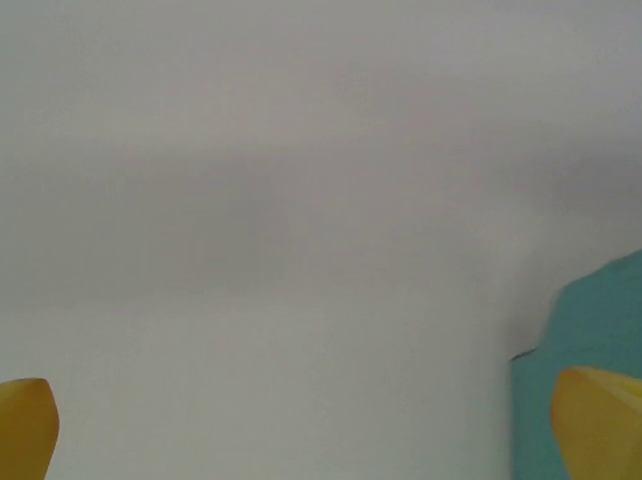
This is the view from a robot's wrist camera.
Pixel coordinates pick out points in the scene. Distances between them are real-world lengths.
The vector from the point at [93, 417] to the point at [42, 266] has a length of 4 inches.
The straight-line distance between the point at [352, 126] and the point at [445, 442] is 9 inches.
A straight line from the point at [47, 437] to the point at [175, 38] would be 14 inches long.
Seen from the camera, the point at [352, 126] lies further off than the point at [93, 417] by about 4 inches.
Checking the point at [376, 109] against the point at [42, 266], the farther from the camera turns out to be the point at [376, 109].
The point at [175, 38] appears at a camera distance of 15 inches.
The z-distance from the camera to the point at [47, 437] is 4 inches.
